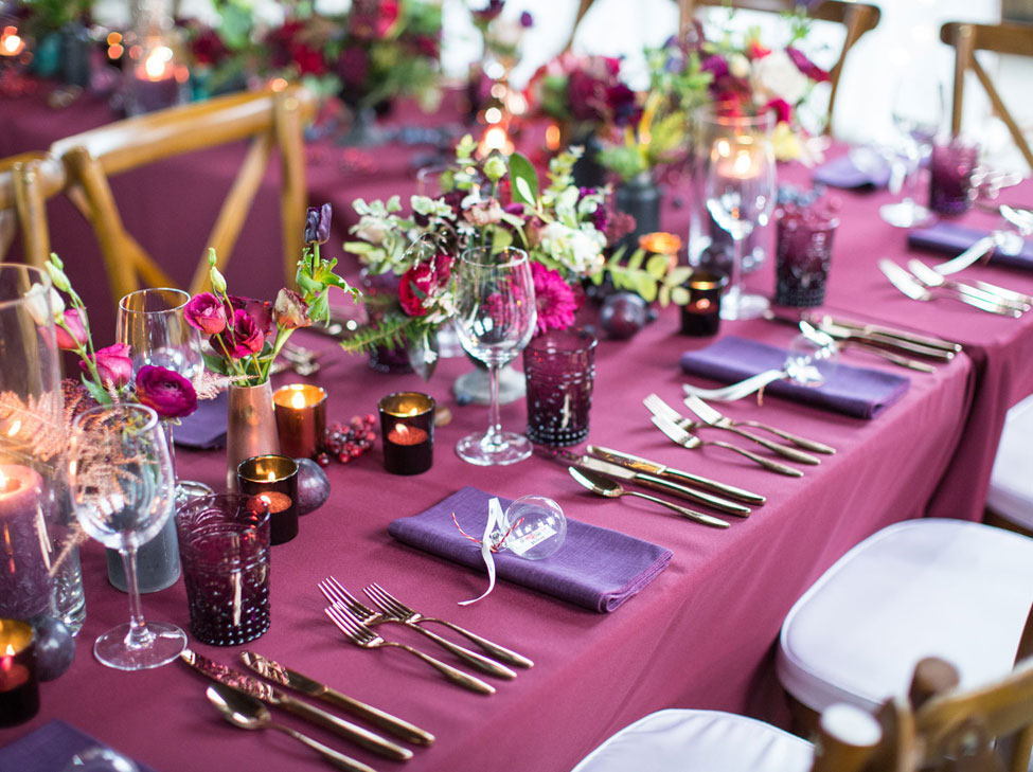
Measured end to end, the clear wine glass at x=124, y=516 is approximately 0.19 metres.
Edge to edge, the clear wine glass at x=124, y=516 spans 0.07 metres.
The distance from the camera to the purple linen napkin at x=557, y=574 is 1.29 metres.
